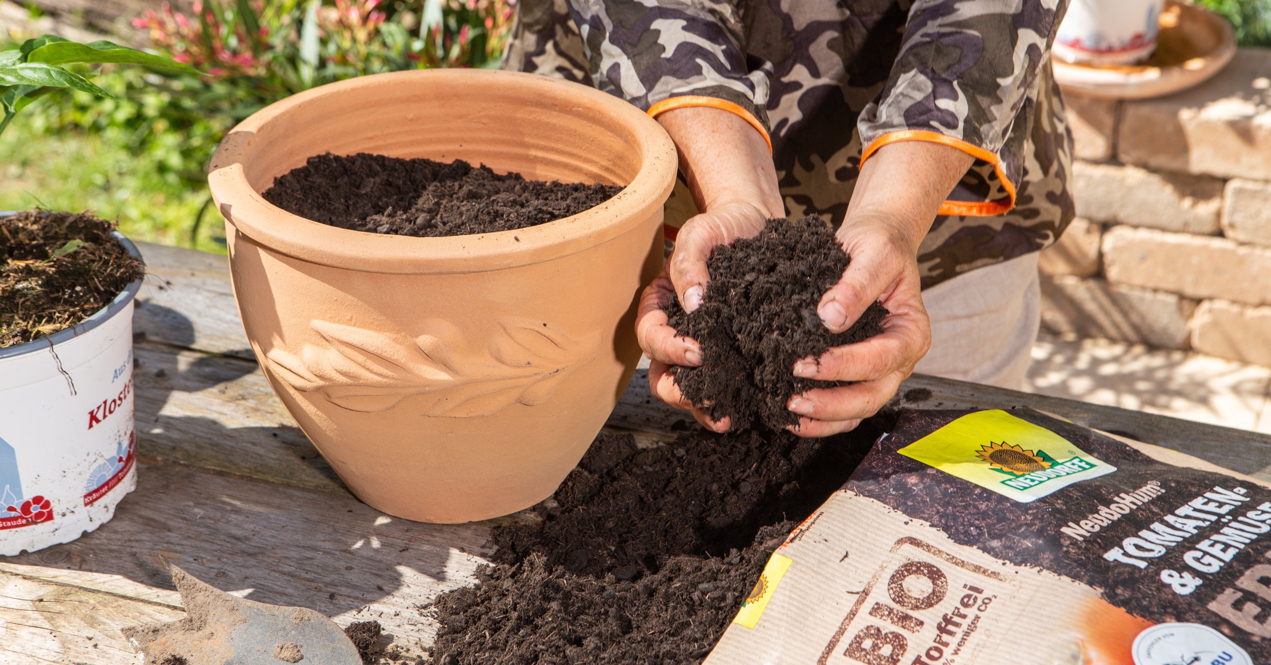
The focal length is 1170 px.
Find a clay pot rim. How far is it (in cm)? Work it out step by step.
Location: (445, 249)
Edges: (216, 199), (674, 177)
Span in pixels = √((674 - 216)² + (199 - 177)²) = 459 px
Real span ≈ 28.8 cm
Depth = focal length × real span / span in pixels = 1170 × 28.8 / 459 = 73.4 cm
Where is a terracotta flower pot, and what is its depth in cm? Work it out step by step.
Location: (449, 310)
Edges: (418, 519), (475, 70)
Span in pixels = √((475 - 418)² + (519 - 70)²) = 453 px
Real span ≈ 30.2 cm
Depth = focal length × real span / span in pixels = 1170 × 30.2 / 453 = 78.0 cm
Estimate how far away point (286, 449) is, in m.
0.92
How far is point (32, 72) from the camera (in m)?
0.74
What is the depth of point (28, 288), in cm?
80.0
